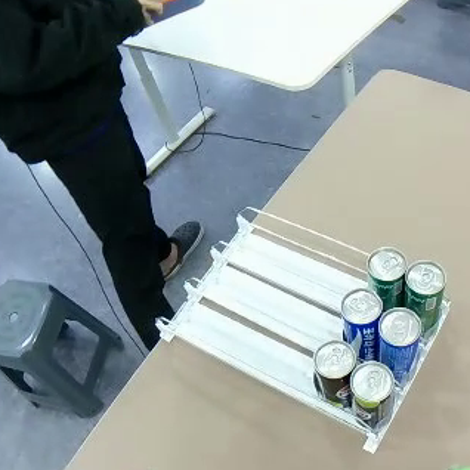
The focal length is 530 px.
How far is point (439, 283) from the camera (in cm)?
65.1
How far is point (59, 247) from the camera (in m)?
2.155
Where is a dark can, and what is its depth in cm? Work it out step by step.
Position in the image: (334, 359)
Endpoints: (314, 370), (351, 375)
Span in the image = sqrt((351 - 314)^2 + (375 - 370)^2) = 37 px
Real span ≈ 4.4 cm
Distance from the camera = focal length * real span / span in the image = 530 * 4.4 / 37 = 63.0 cm
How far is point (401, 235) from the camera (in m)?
0.861
